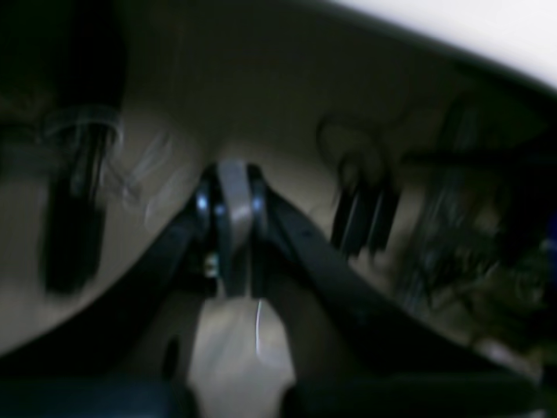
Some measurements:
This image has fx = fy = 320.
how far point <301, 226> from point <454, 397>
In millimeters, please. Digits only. 51
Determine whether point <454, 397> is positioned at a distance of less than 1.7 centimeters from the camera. no
